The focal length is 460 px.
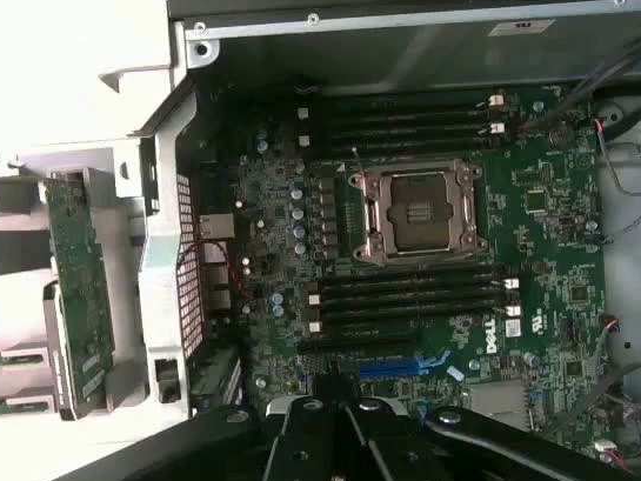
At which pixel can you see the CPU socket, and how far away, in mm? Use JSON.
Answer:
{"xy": [419, 213], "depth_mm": 355}

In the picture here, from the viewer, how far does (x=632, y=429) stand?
0.376 m

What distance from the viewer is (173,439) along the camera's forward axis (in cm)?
9.1

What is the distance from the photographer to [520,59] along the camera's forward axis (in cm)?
30.4

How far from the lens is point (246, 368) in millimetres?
355

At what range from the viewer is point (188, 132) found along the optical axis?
0.765 ft

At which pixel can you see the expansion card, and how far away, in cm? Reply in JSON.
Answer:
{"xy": [80, 285], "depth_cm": 30.4}

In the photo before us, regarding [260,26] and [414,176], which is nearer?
[260,26]

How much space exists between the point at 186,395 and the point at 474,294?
0.776 feet

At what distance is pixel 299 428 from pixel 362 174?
0.893ft

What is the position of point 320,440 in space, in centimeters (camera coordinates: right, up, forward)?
(0.0, -3.9, 9.1)

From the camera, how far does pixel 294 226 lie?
352mm

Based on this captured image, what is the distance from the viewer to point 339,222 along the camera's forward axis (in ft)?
1.163

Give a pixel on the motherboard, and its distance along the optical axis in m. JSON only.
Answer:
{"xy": [538, 189], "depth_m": 0.363}

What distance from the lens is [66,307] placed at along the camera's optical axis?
28.5 cm

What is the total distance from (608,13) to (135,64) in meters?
0.232

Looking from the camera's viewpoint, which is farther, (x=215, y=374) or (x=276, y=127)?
(x=276, y=127)

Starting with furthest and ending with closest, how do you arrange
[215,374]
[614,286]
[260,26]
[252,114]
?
[614,286]
[252,114]
[215,374]
[260,26]

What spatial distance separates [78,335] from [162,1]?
215 mm

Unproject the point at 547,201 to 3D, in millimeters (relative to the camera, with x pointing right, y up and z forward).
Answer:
(176, 30, 363)
